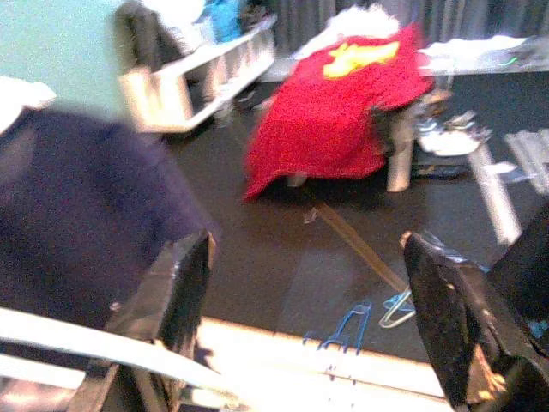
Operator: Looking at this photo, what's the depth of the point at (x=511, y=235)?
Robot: 43.4 inches
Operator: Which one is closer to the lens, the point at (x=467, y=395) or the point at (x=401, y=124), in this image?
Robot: the point at (x=467, y=395)
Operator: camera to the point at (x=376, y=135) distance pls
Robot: 43.0 inches
